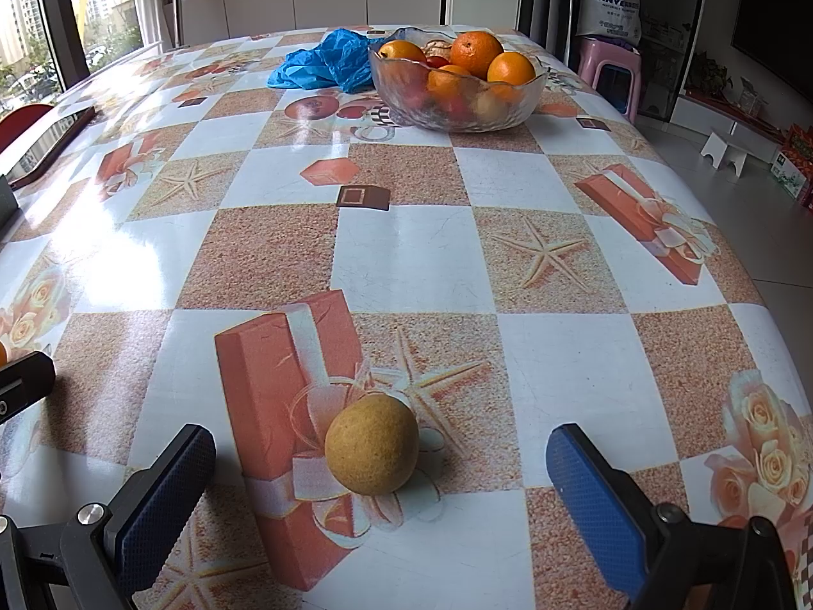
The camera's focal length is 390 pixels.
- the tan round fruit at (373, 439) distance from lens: 0.093 m.
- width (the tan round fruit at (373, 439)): 0.024 m.
